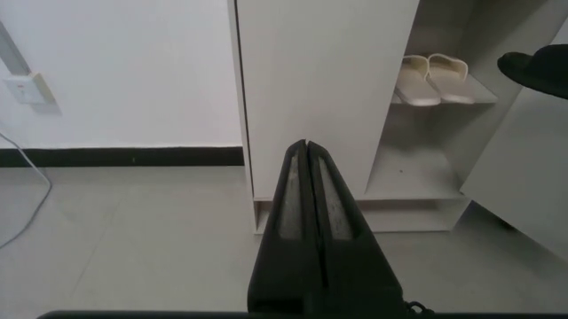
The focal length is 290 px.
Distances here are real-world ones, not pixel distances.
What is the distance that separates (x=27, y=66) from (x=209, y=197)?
0.498 metres

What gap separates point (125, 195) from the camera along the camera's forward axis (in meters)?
0.761

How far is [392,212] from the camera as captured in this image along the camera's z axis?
27.81 inches

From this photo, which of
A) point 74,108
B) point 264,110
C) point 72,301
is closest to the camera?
point 264,110

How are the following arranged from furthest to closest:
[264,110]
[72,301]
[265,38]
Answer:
[72,301] > [264,110] > [265,38]

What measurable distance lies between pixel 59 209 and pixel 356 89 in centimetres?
77.1

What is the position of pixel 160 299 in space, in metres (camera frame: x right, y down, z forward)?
(-0.239, 0.266, 0.566)

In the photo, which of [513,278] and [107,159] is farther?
[107,159]

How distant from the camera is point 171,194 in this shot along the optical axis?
0.764 meters

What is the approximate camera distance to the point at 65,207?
28.89 inches

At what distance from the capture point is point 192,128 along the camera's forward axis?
763 mm

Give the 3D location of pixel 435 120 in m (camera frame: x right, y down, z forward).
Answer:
(0.383, -0.108, 0.726)

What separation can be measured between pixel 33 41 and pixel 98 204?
389 millimetres

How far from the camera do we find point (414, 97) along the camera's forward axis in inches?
19.14

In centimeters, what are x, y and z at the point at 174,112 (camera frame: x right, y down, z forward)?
(-27.2, -12.7, 73.3)

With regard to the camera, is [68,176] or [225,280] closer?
[225,280]

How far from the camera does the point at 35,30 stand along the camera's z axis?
0.597 m

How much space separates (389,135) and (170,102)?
55.0 centimetres

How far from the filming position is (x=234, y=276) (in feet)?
1.980

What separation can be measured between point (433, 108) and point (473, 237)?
0.326 metres

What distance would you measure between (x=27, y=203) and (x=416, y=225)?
0.977m

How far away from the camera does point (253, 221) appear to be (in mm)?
627
